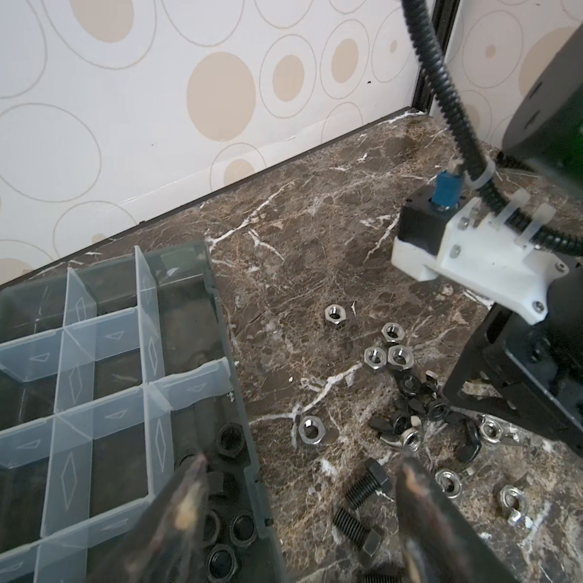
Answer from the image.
Q1. Determine which of the black screw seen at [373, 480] and the silver nut seen at [399, 353] is closer to the gripper's fingertips and name it.
A1. the black screw

Q2. To reach the black nut seen at [231, 438], does the black screw need to go left or right, judging by the image?
A2. left

